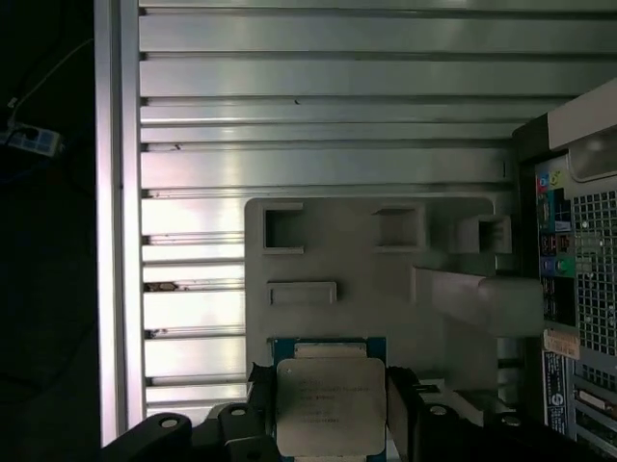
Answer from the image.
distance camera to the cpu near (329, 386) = 15 cm
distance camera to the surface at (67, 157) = 111 cm
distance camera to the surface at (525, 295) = 19 cm
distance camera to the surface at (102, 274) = 32 cm
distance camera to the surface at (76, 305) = 111 cm
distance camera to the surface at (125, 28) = 33 cm
